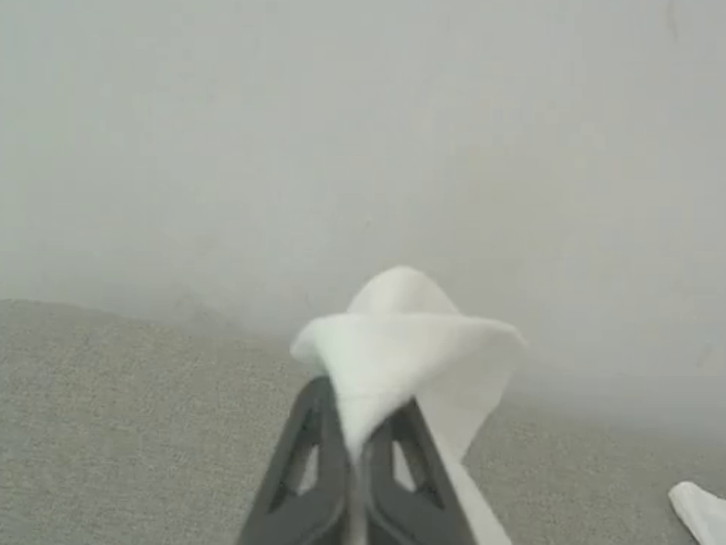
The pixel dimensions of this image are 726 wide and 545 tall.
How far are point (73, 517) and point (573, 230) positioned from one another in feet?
1.201

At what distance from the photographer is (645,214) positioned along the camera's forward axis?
1.651 ft

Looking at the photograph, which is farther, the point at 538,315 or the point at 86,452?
the point at 538,315

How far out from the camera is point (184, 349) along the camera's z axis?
1.502 ft

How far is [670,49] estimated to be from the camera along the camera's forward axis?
1.417 ft

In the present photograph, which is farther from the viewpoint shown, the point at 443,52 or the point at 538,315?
the point at 538,315

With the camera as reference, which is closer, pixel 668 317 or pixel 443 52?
pixel 443 52

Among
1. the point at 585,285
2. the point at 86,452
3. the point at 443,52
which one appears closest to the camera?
the point at 86,452

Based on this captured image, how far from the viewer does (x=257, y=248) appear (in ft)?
1.869

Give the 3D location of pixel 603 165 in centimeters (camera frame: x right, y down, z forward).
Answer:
(16.0, -7.1, 48.5)

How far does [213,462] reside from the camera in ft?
1.249

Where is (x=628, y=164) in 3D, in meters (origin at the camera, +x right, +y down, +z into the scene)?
(0.176, -0.072, 0.481)

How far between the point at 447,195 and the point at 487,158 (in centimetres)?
4.0

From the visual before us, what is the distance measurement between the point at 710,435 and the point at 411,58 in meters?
0.415

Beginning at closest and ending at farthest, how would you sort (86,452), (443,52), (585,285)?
(86,452), (443,52), (585,285)

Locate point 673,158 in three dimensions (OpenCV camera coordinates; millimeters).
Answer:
(203, -75, 474)

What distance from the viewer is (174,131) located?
51.5cm

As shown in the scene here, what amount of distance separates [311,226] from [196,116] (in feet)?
0.371

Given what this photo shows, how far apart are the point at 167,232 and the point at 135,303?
0.279 ft

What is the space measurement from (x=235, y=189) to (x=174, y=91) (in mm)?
82

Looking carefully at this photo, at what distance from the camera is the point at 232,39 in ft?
1.530

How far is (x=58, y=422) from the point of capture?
0.388 metres

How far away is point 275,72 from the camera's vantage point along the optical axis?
1.564 ft
